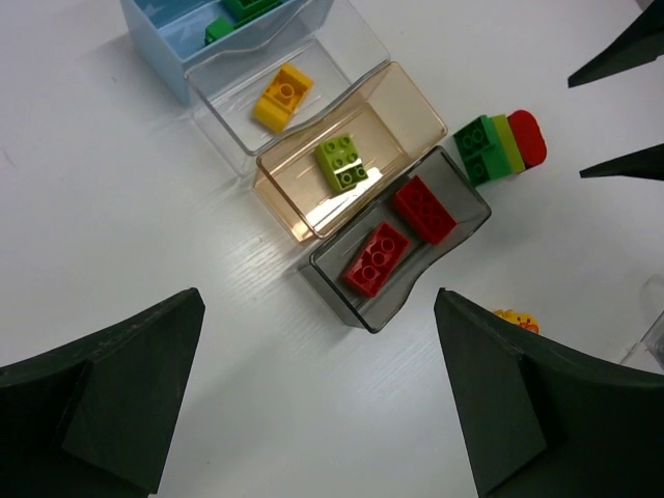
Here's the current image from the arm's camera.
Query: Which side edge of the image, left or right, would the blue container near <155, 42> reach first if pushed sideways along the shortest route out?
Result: left
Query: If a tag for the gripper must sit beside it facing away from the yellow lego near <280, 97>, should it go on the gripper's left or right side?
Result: right
